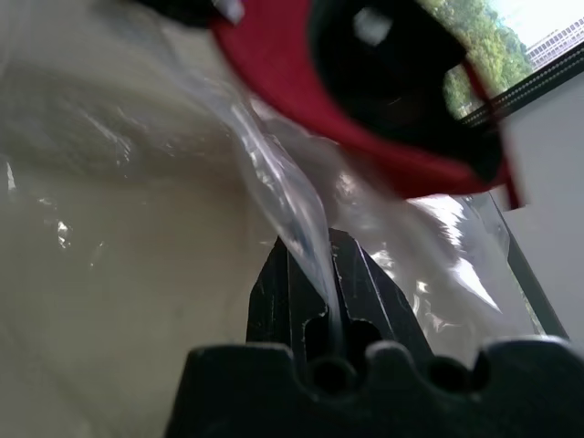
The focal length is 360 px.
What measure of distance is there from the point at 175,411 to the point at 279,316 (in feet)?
0.079

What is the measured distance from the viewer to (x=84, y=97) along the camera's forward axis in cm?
17.3

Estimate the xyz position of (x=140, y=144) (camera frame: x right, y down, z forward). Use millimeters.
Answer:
(-76, -36, 182)

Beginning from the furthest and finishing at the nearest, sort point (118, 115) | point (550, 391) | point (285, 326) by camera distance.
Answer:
1. point (118, 115)
2. point (285, 326)
3. point (550, 391)

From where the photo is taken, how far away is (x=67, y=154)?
6.20 inches

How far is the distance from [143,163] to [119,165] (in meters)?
0.012

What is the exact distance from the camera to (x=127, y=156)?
0.173 meters

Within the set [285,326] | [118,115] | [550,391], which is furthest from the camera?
[118,115]

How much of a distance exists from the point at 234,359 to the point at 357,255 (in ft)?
0.120

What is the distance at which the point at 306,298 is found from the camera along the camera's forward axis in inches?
2.68

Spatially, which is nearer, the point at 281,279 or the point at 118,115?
the point at 281,279

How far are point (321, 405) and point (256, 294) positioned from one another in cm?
2.8

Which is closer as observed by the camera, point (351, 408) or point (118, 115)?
point (351, 408)

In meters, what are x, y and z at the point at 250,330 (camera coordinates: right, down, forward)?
(-0.007, 0.020, 0.063)

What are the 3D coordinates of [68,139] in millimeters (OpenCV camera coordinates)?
(-99, -34, 159)

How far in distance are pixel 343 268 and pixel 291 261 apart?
0.011 m

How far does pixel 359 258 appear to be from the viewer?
77 mm

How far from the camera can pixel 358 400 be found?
4.7cm

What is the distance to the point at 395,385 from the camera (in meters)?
0.049

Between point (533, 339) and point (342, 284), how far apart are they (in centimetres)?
3.2

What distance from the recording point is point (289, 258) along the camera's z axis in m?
0.077

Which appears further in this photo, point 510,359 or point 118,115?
point 118,115

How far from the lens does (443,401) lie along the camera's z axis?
0.148 feet
